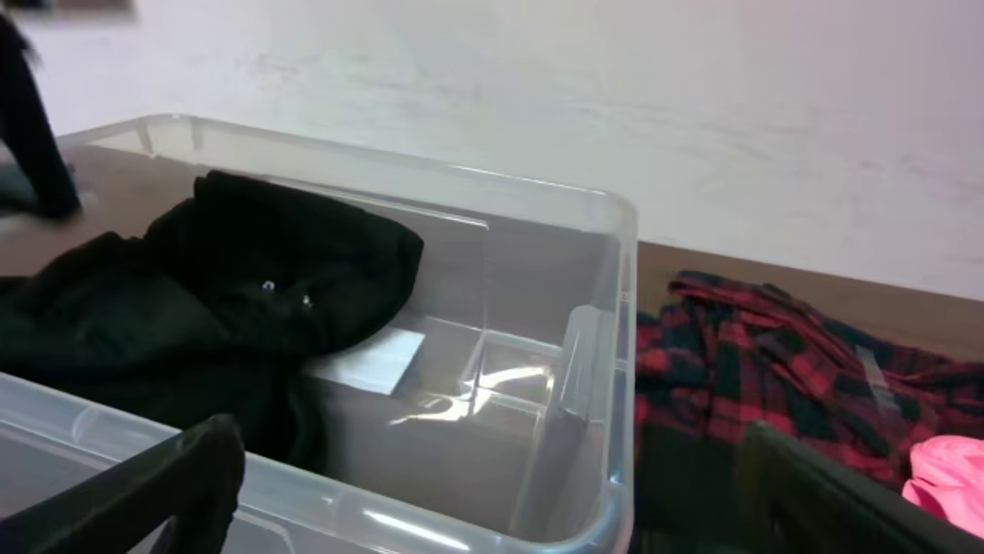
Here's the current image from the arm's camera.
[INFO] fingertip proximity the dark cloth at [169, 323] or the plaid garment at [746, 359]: dark cloth
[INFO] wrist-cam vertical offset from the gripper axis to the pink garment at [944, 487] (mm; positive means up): -140
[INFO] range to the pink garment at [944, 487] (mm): 263
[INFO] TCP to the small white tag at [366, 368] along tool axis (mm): 216
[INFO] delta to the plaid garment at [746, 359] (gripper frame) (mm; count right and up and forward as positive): [175, -121, 213]
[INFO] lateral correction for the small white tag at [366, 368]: left
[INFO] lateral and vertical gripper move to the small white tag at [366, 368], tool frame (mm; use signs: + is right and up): [-85, -132]
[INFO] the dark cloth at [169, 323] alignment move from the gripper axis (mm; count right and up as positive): [-176, -66]
